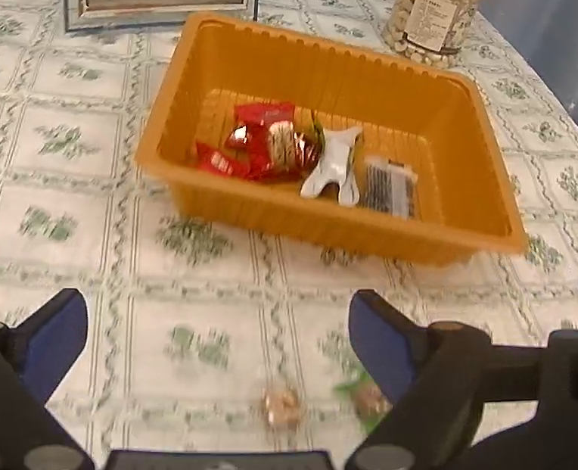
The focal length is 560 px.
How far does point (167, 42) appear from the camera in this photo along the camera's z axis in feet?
1.756

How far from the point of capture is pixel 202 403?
1.002 ft

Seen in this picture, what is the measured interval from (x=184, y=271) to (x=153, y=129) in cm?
9.4

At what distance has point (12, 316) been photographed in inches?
11.90

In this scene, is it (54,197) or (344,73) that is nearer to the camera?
(54,197)

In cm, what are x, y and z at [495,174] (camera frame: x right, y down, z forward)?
(16.2, -4.3, 42.0)

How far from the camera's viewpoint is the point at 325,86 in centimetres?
49.8

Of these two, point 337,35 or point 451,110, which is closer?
point 451,110

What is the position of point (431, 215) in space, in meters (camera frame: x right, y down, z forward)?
(0.119, -0.014, 0.463)

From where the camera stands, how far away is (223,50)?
0.475 meters

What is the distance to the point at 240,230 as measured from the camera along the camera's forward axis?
0.399 m

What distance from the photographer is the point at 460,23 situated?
0.612m

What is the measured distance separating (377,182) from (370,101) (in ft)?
0.339

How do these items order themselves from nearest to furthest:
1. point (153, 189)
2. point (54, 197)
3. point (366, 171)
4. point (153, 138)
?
point (153, 138) → point (54, 197) → point (153, 189) → point (366, 171)

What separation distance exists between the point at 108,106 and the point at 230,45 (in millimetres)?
119

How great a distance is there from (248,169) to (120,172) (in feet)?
0.319

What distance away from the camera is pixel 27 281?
0.321 metres

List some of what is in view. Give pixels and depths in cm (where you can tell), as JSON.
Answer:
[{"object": "gold-wrapped candy", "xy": [282, 408], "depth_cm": 30.6}, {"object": "green-wrapped candy", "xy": [365, 395]}]
